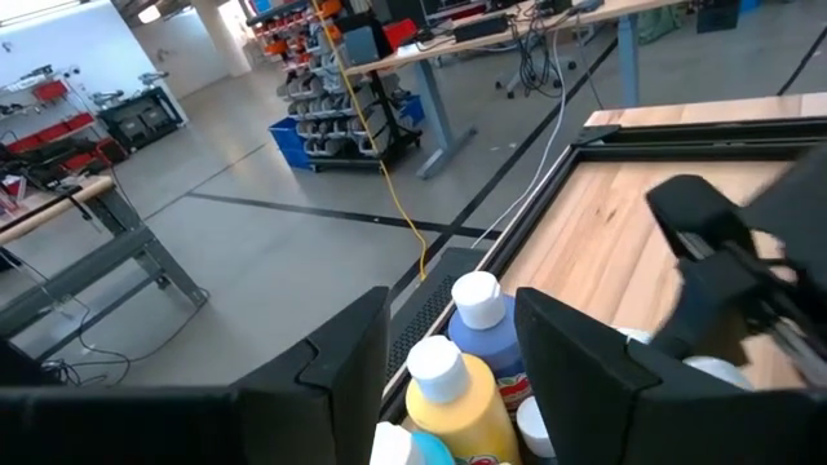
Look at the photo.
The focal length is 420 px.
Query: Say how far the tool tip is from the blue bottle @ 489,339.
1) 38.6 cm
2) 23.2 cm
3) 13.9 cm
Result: 3
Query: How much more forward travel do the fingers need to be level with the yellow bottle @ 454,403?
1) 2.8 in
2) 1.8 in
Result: 1
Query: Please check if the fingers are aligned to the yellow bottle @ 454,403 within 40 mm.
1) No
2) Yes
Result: 1
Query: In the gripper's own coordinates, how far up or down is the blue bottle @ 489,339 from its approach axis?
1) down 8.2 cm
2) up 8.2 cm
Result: 1
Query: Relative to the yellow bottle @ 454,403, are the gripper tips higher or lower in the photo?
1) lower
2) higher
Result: 2
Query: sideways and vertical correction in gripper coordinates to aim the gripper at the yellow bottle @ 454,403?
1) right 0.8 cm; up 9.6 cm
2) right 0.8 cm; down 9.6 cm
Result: 2
